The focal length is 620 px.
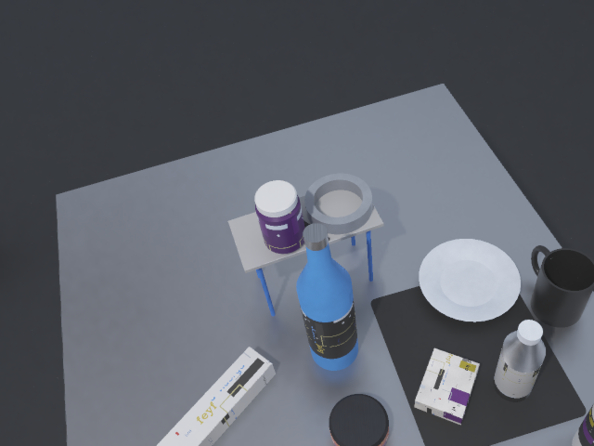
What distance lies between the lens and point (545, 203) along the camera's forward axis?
211.1cm

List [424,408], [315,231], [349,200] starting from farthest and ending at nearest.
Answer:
1. [349,200]
2. [424,408]
3. [315,231]

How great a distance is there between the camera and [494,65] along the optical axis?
259.9 centimetres

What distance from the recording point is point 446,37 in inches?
108.61

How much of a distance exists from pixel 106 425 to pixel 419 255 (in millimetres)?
578

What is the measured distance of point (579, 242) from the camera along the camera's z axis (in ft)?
6.541

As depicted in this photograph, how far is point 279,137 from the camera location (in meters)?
1.312

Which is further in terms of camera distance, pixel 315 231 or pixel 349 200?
pixel 349 200

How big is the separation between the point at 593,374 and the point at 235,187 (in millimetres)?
717

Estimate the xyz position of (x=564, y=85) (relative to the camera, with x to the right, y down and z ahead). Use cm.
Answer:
(107.9, -55.1, 246.6)

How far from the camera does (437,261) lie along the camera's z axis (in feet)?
3.442

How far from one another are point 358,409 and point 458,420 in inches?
5.61

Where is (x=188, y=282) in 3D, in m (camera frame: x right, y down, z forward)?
(-0.192, 0.105, 1.107)

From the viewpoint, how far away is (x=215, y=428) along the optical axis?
89.8 cm

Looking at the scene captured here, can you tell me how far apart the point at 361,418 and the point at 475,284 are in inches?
12.02

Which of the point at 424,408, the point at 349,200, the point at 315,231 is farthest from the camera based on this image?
the point at 349,200

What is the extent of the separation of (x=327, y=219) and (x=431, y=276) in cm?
23.1

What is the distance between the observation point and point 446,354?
925 millimetres

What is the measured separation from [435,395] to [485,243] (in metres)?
0.295

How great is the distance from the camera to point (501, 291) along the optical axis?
1001 millimetres

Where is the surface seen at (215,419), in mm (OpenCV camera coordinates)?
(-117, 284, 900)

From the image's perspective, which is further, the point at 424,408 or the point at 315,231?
the point at 424,408

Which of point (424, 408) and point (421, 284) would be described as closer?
point (424, 408)
